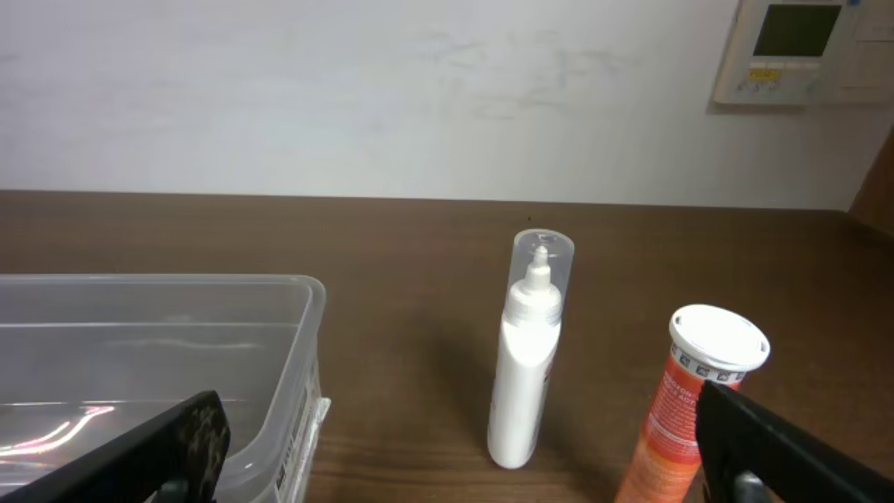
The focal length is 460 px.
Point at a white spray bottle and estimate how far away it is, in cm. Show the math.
Location: (527, 355)
Endpoints: (499, 344), (554, 353)
Apparent size = √((554 - 499)² + (353 - 344)²) = 56 px
Actual size ≈ 2.8 cm
Depth = focal length · actual size / apparent size = 460 · 2.8 / 56 = 23.0 cm
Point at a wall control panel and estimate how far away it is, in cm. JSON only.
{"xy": [803, 50], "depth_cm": 51.7}
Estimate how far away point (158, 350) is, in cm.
28.6
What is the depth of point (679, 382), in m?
0.176
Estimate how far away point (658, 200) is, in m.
0.621
